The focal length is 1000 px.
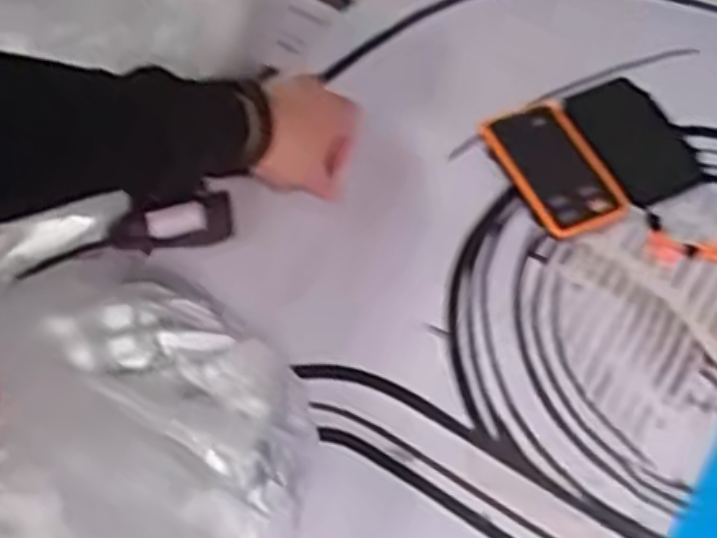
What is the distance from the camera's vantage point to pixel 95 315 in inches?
21.90

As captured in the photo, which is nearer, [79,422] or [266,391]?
[79,422]

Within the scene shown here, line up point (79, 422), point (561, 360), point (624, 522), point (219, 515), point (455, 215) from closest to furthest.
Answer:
point (79, 422) < point (219, 515) < point (624, 522) < point (561, 360) < point (455, 215)

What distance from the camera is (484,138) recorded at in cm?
80.8

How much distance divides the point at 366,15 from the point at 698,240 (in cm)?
39.1

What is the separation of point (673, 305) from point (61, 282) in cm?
42.5

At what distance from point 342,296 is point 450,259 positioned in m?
0.091

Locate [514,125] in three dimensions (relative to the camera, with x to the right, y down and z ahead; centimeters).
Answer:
(12.9, -11.9, 82.5)

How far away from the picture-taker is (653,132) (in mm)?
837

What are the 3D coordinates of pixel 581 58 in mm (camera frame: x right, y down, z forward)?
(211, -200, 939)

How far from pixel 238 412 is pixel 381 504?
14.0cm

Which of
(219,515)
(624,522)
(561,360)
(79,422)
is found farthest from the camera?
(561,360)

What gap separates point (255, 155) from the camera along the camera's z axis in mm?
644

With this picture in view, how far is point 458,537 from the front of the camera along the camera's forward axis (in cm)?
61.9

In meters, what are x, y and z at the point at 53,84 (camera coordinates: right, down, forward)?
(-0.180, -0.109, 0.607)

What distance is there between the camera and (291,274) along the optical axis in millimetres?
739

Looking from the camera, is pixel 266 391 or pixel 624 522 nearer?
pixel 266 391

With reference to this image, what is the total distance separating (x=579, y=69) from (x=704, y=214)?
221 millimetres

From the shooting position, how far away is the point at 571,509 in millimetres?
625

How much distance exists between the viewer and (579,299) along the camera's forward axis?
2.377 feet

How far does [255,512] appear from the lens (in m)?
0.518

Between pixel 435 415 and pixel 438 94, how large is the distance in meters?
0.399

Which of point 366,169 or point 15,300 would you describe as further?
point 366,169
